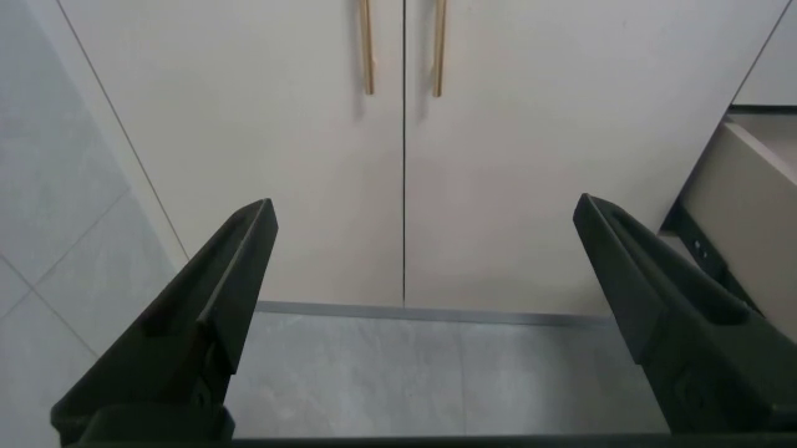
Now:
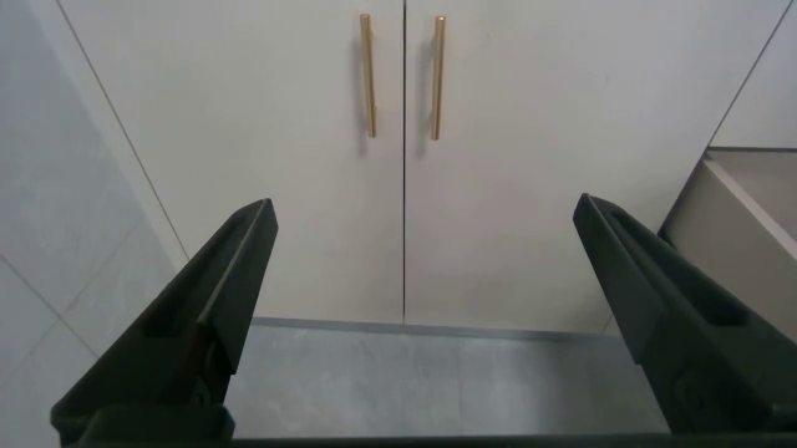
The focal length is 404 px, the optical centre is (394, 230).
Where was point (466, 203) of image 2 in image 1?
[470, 171]
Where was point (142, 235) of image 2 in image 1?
[127, 208]
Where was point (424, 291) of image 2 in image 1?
[424, 271]
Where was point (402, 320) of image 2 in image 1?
[402, 303]
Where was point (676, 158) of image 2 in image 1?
[696, 120]
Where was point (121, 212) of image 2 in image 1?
[103, 181]
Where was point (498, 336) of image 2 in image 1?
[502, 322]
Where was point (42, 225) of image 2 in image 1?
[13, 188]
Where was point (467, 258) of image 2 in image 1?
[470, 233]
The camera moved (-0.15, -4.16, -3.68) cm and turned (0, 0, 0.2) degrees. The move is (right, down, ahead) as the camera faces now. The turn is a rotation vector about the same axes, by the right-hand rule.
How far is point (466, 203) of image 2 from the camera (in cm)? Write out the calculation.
In image 1: (470, 171)
Lens distortion: small
With the camera's turn undone = (470, 171) rotated by (0, 0, -0.2) degrees = (470, 171)
Shift in y = 171 − 203 = -32 px
Pixels from centre = 171 − 230 = -59 px
Depth = (focal length × move down − pixels from centre × move ahead) / shift = (404 × (-4.16) − (-59) × (-3.68)) / (-32) = (-1680.64 − 217.12) / (-32) = -1897.76 / (-32) = 59.3 cm
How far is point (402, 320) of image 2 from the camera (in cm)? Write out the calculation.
In image 1: (402, 303)
Lens distortion: small
With the camera's turn undone = (402, 303) rotated by (0, 0, -0.2) degrees = (402, 303)
Shift in y = 303 − 320 = -17 px
Pixels from centre = 303 − 230 = 73 px
Depth = (focal length × move down − pixels from centre × move ahead) / shift = (404 × (-4.16) − 73 × (-3.68)) / (-17) = (-1680.64 − (-268.64)) / (-17) = -1412 / (-17) = 83.1 cm
